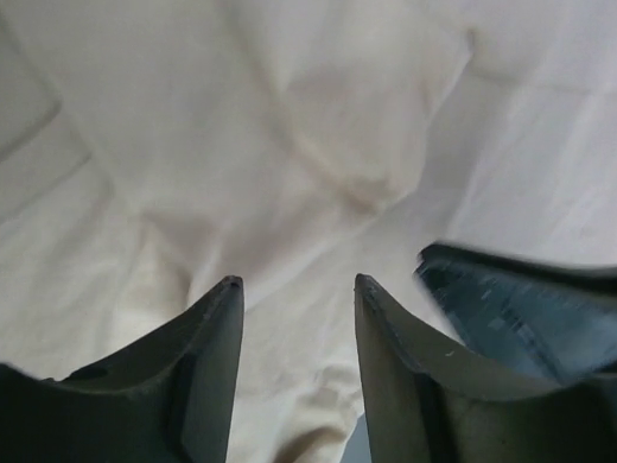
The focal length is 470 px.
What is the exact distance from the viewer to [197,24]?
162 millimetres

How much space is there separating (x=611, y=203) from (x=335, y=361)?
10.81 inches

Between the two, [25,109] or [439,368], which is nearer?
[439,368]

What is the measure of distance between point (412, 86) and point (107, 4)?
14.0 centimetres

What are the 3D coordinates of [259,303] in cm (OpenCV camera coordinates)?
(-2.5, 3.6, 23.4)

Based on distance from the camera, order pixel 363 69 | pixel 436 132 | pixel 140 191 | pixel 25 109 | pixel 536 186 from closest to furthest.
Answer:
pixel 25 109, pixel 140 191, pixel 363 69, pixel 436 132, pixel 536 186

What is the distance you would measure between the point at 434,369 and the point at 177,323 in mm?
55

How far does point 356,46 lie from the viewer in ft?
0.661

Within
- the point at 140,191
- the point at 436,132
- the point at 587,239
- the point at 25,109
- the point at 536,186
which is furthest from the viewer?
the point at 587,239

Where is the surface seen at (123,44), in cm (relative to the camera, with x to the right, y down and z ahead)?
(-6.2, -6.3, 15.3)

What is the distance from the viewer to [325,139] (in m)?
0.211

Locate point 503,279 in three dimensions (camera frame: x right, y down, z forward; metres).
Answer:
(0.078, 0.019, 0.186)

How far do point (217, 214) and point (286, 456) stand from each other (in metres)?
0.165

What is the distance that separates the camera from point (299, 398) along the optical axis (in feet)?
0.900

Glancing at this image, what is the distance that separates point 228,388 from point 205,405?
2.8 cm

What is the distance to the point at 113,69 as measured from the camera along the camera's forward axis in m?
0.154

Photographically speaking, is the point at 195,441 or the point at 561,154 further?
the point at 561,154

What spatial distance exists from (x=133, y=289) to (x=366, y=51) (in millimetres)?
144

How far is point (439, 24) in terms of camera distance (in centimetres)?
22.1

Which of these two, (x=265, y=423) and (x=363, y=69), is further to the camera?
(x=265, y=423)

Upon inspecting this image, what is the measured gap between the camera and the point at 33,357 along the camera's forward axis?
18.0cm

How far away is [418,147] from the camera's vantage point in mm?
246

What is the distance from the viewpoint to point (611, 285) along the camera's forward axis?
0.204m
